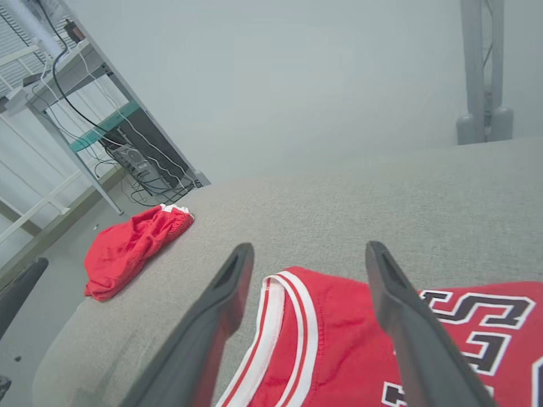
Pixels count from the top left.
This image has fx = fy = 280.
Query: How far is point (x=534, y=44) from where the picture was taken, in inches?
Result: 18.7 in
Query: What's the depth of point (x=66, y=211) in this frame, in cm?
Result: 242.8 cm
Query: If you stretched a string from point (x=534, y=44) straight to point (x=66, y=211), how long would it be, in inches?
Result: 115.1 in
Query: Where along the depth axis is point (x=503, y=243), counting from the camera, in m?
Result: 0.215 m
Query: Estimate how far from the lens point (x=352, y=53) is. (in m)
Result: 0.639 m
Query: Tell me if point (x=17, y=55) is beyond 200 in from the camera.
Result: No
